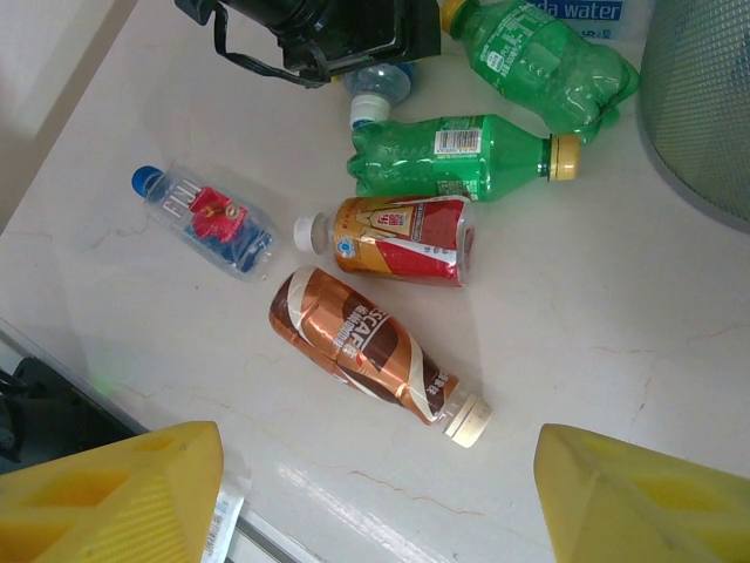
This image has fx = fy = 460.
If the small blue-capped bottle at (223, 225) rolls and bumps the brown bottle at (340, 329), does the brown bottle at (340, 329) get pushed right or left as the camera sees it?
right
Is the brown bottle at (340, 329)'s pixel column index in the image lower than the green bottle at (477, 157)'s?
yes
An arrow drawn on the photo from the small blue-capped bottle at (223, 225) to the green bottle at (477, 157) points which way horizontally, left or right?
right
